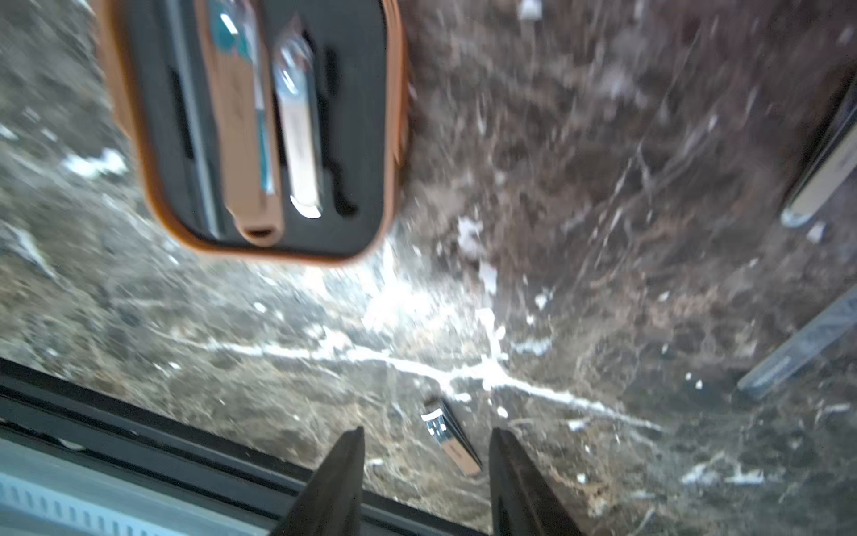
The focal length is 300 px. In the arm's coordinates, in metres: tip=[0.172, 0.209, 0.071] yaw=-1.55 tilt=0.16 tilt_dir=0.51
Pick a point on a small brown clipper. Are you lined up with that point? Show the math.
Small brown clipper: pixel (452, 441)
Where the gripper would land: (436, 334)
Offset right in the image: about 0.011 m
Offset up in the image: about -0.065 m
Image right, in the arm's axes = (cos(yaw), sin(yaw)) = (cos(-1.55), sin(-1.55)) = (0.021, -1.000)
Image up, in the arm's axes = (-sin(yaw), cos(yaw)) = (1.000, 0.021)
Move = offset right * image right + offset up * image up = 0.011 * (0.021, -1.000) + (-0.065) * (1.000, 0.021) = (-0.065, -0.012) m
New position = tip + move = (0.172, 0.209) + (-0.065, -0.012) = (0.107, 0.197) m
Distance to move = sqrt((-0.065)^2 + (-0.012)^2) = 0.066 m
Lined up (within 0.02 m)? 0.066 >= 0.02, so no
